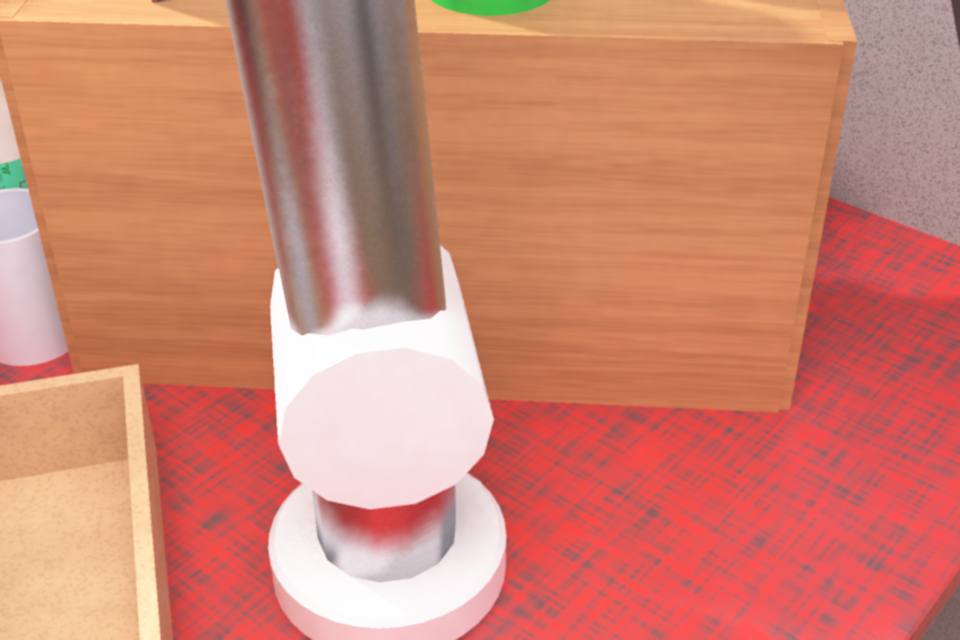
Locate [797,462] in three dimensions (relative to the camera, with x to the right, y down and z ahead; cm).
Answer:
(21.6, 9.7, 89.8)

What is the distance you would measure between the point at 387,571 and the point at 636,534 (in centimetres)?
17.4

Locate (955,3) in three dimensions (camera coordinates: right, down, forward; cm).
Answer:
(21.3, -14.2, 59.2)

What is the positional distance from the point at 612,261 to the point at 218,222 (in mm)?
262

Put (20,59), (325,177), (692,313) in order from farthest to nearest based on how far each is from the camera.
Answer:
(692,313)
(20,59)
(325,177)

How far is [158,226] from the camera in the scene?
2.890ft

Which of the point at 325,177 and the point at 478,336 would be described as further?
the point at 478,336

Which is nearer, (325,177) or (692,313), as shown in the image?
(325,177)

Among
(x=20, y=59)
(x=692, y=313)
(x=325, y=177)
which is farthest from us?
(x=692, y=313)

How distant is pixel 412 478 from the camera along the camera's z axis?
697 mm

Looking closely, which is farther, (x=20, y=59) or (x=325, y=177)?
(x=20, y=59)

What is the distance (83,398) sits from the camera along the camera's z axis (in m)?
0.86

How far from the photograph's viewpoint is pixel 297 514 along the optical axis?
2.666 feet

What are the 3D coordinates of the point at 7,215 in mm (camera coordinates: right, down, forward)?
(-353, -78, 985)

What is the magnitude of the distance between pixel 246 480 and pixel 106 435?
9.8cm

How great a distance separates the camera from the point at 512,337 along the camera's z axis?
3.004 ft

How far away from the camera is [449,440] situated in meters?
0.69

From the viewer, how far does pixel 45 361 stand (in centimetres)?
98.7

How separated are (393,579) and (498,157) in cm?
26.8

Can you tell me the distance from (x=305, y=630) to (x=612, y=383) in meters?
0.29

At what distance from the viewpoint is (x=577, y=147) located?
82.1 cm

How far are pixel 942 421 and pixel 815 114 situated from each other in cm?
26.8

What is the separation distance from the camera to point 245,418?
3.071 ft
